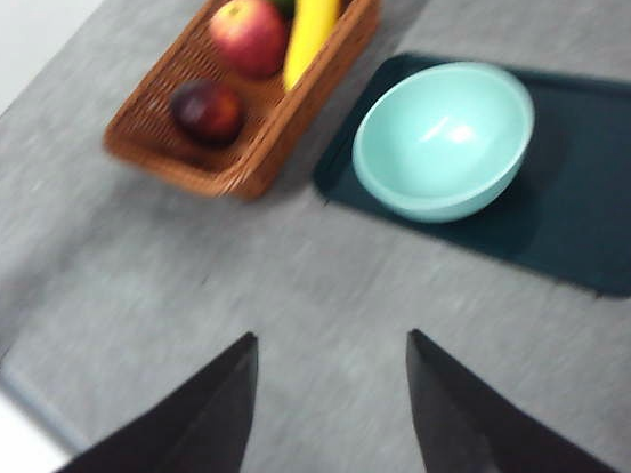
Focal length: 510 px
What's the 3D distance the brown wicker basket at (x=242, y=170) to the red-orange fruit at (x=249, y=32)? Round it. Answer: roughly 6 inches
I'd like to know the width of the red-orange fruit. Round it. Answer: roughly 3 inches
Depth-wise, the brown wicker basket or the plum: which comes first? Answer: the brown wicker basket
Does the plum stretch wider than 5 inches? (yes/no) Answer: no
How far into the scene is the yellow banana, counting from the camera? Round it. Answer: roughly 19 inches
